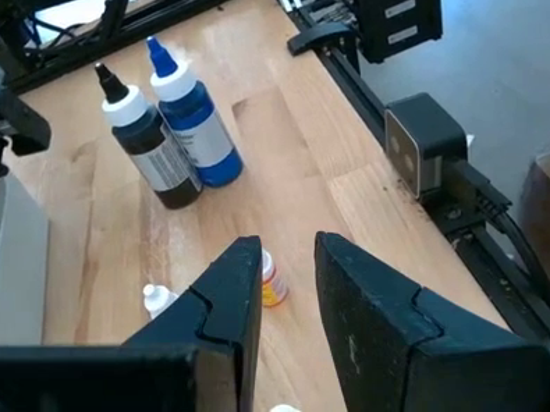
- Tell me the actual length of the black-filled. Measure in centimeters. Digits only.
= 11.7
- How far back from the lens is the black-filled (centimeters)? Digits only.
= 30.1
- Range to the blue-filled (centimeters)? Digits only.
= 30.9
